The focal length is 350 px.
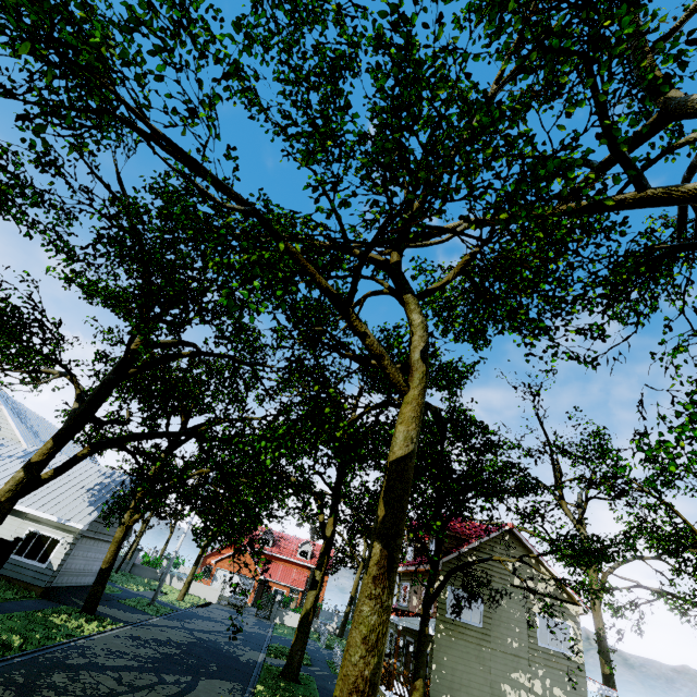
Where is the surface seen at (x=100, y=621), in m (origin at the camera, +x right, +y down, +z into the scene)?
(-11.65, 12.83, 16.39)

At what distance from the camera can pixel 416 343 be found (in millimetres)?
9547

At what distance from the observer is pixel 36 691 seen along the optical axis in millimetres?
8859

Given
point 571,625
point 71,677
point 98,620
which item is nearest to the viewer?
point 71,677

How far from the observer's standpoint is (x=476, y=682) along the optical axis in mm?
17141

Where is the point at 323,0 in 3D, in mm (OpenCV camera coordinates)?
(-594, -8432, 8445)

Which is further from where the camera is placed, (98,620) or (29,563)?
(29,563)

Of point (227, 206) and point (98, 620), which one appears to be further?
point (98, 620)

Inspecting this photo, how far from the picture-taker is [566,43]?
5.60 meters

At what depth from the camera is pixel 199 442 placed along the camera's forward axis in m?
11.8

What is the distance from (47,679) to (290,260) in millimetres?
13623

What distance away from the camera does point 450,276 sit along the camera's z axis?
35.9 feet

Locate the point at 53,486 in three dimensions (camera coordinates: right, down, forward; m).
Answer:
(-17.50, 8.18, 20.70)

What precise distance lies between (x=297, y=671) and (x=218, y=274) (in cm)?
1881

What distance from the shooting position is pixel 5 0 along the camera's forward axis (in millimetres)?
5688

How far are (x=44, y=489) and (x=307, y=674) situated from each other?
710 inches

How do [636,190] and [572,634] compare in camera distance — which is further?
[572,634]

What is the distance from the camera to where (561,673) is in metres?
17.8

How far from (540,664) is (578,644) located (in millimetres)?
2562

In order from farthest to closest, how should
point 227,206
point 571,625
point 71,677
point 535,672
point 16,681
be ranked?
point 571,625, point 535,672, point 71,677, point 16,681, point 227,206

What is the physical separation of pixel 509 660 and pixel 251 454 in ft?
59.5

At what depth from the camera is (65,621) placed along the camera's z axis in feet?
48.6

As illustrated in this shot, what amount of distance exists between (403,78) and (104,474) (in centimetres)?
2717
